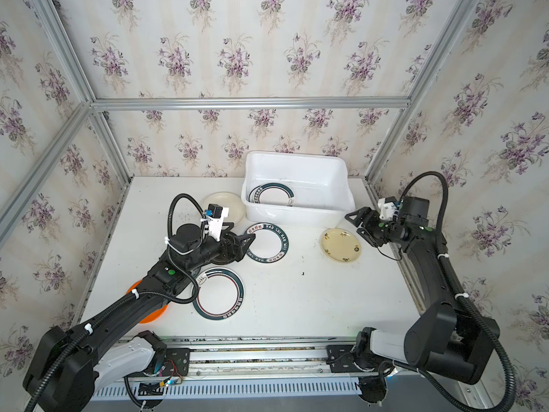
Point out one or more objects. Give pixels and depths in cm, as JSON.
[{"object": "aluminium frame", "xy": [406, 103], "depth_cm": 98.8}]
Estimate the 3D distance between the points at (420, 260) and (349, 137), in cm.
75.3
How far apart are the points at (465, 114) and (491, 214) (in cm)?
31.2
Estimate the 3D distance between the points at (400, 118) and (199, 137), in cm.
83.3
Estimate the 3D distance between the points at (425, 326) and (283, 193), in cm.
78.3
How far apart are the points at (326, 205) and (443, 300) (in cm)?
71.1
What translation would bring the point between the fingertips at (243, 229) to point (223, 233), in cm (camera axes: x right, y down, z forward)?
-5.9, 1.3, 2.1
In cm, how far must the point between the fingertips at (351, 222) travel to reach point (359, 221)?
8.8
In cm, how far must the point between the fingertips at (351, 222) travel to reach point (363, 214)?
9.6
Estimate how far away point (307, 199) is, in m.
1.16
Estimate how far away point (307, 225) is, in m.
1.05
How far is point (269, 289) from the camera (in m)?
0.90
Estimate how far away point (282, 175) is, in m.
1.20
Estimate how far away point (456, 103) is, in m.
0.81
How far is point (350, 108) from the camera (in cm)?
104.0
